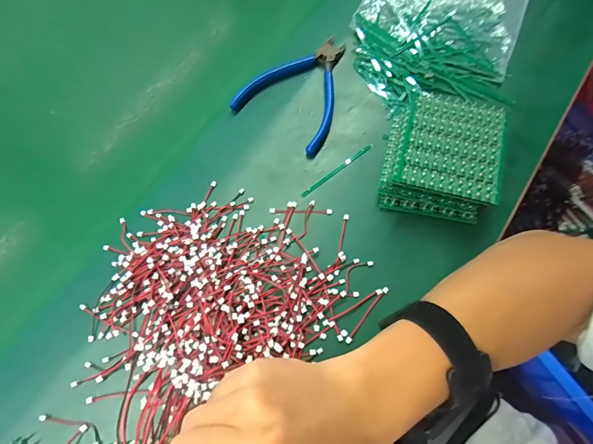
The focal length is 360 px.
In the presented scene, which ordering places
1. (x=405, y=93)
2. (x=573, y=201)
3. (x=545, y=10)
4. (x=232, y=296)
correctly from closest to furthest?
1. (x=232, y=296)
2. (x=405, y=93)
3. (x=545, y=10)
4. (x=573, y=201)

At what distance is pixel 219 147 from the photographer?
1.196ft

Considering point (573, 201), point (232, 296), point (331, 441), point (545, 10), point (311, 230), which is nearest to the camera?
point (331, 441)

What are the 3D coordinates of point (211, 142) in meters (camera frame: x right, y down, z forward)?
(-0.086, -0.080, 0.367)

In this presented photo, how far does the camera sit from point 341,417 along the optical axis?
0.187 metres

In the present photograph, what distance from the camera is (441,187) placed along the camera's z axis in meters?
0.293

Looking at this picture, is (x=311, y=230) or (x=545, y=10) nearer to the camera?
(x=311, y=230)

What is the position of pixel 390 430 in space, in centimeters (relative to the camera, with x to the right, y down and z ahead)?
(5.2, 11.6, 19.8)

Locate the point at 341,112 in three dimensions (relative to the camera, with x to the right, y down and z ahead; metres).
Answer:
(0.047, -0.115, 0.382)

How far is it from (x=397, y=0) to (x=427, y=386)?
417 mm

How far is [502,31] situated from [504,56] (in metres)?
0.042

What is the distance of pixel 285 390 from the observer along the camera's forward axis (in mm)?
181

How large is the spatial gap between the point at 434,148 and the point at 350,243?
10.9cm

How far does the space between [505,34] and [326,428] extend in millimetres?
451

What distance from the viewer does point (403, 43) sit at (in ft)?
1.293

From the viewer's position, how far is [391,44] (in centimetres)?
39.9

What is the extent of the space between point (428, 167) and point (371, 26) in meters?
0.215

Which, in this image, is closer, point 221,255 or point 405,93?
point 221,255

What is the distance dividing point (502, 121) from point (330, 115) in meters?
0.156

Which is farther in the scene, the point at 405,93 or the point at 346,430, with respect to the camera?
the point at 405,93

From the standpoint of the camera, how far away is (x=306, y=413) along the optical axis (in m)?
0.173

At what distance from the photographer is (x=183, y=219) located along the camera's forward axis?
1.109ft

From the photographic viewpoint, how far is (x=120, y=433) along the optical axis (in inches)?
7.78
